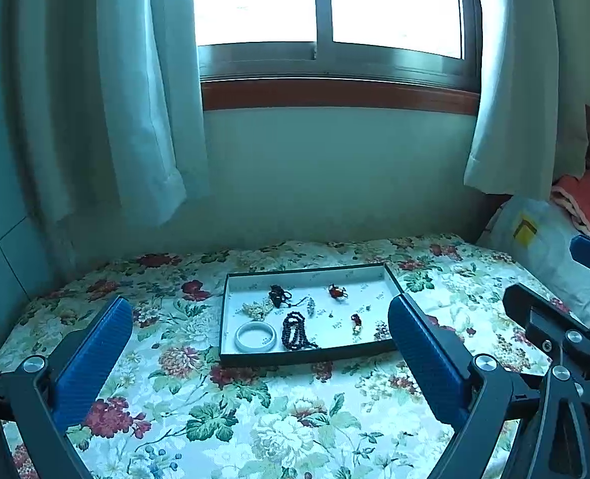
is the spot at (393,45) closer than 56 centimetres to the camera Nope.
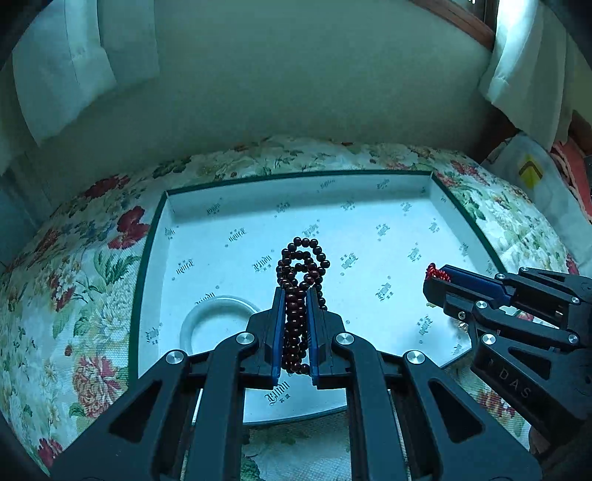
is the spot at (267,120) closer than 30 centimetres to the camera Nope.
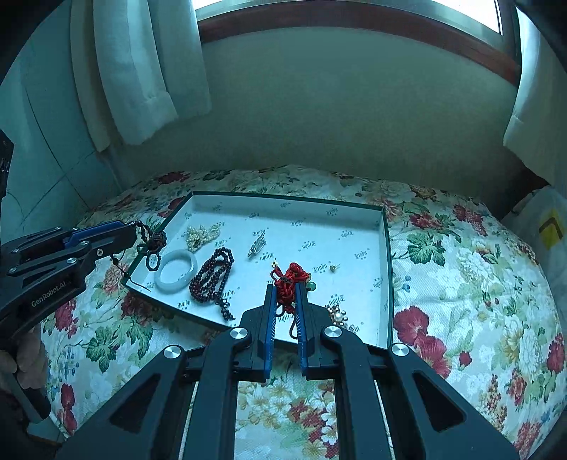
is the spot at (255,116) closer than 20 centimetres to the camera Nope.
